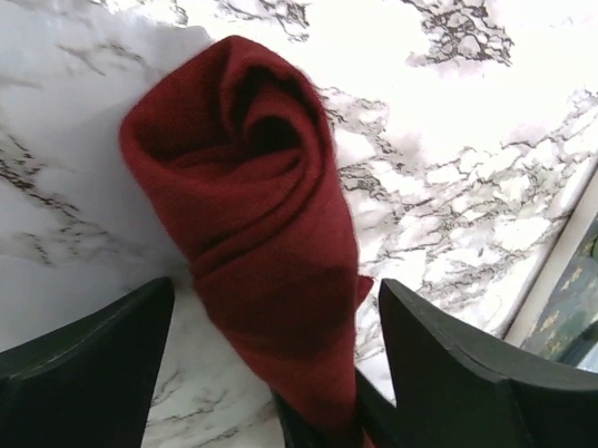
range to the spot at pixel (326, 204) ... 12.6 cm
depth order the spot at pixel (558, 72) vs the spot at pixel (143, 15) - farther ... the spot at pixel (558, 72)
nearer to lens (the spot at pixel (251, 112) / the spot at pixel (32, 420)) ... the spot at pixel (32, 420)
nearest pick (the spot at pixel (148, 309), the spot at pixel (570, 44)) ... the spot at pixel (148, 309)
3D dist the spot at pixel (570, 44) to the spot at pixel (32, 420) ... 28.3 cm
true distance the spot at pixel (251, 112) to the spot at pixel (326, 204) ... 3.3 cm
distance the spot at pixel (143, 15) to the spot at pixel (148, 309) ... 8.1 cm
